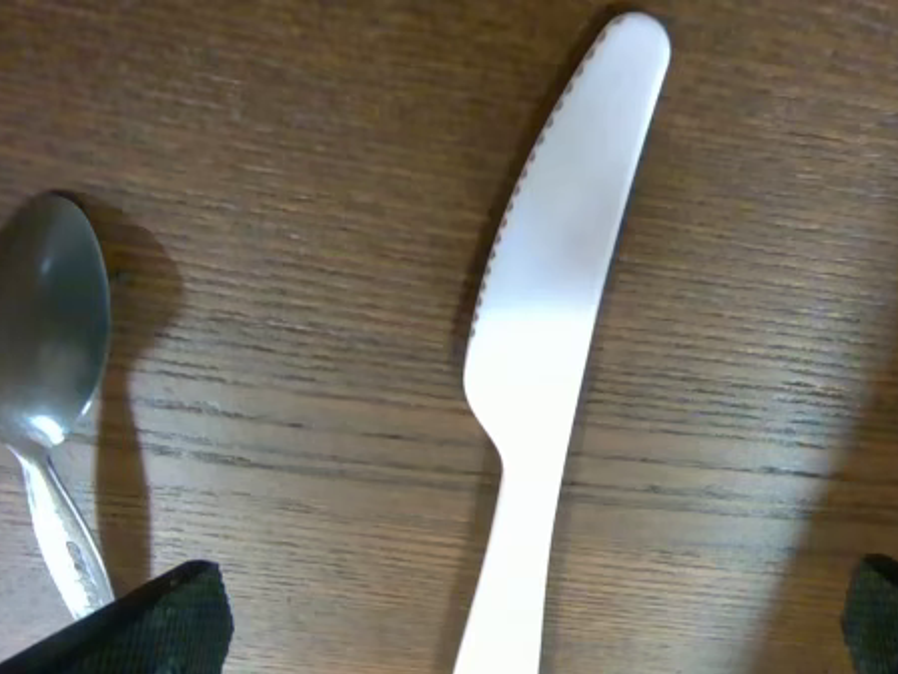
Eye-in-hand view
Operator: How far left/right must the TCP travel to sit in line with the spoon @ x=33, y=329? Use inches.
Robot: It comes to 3 inches to the left.
Operator: Forward gap along the approach axis between gripper tips and the spoon @ x=33, y=329? Use inches.
Robot: 1 inch from the fingertips.
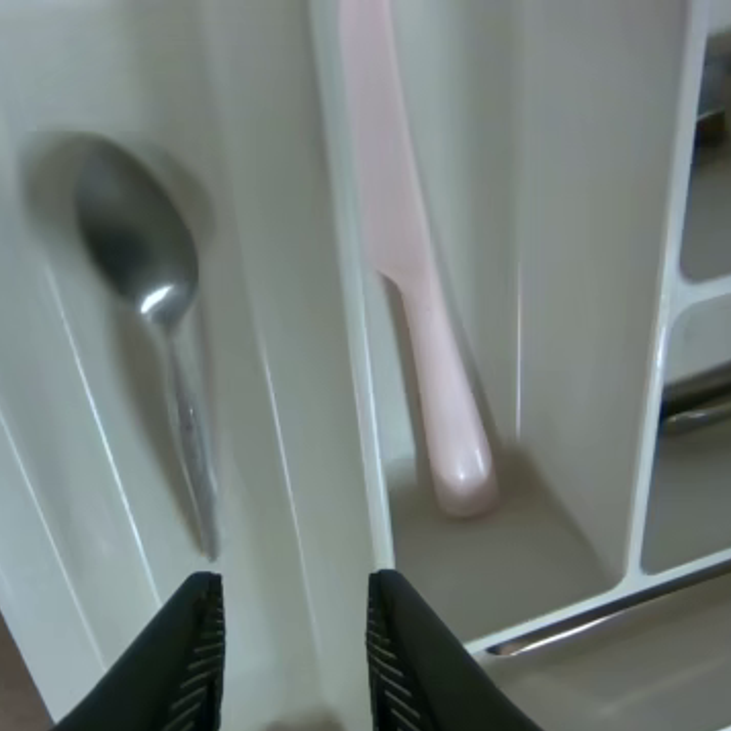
Operator: How far left/right must the TCP travel to sit in line with the utensil @ x=396, y=234? Use inches.
Robot: It comes to 1 inch to the right.
Operator: Forward gap along the approach axis between gripper tips and the utensil @ x=396, y=234? Use inches.
Robot: 4 inches from the fingertips.
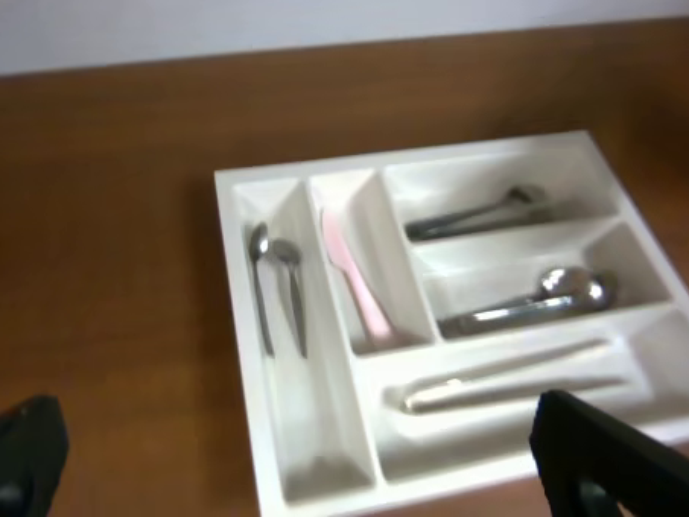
Operator: How far left/right must the TCP travel to sit in line with the spoon @ x=259, y=245? Use inches.
Robot: It comes to 2 inches to the left.
Operator: Forward gap along the approach axis between gripper tips and the spoon @ x=259, y=245? Use inches.
Robot: 15 inches from the fingertips.
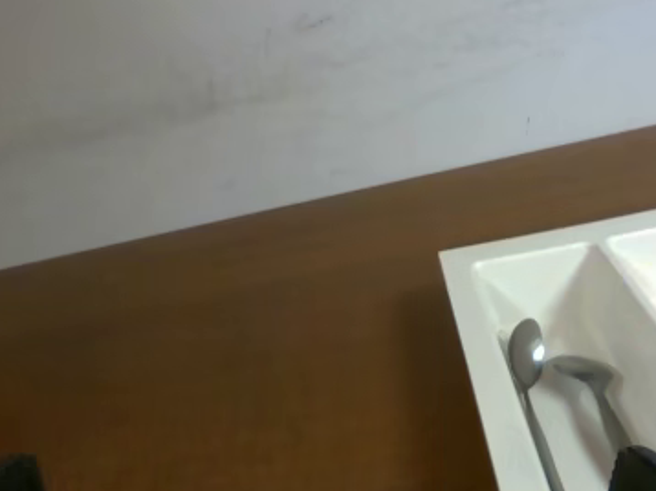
Operator: How far left/right must the TCP travel to sit in line with the utensil @ x=576, y=367? Use inches.
Robot: It comes to 5 inches to the right.
Operator: Forward gap along the approach axis between gripper tips and the spoon @ x=526, y=349? Use inches.
Robot: 8 inches from the fingertips.
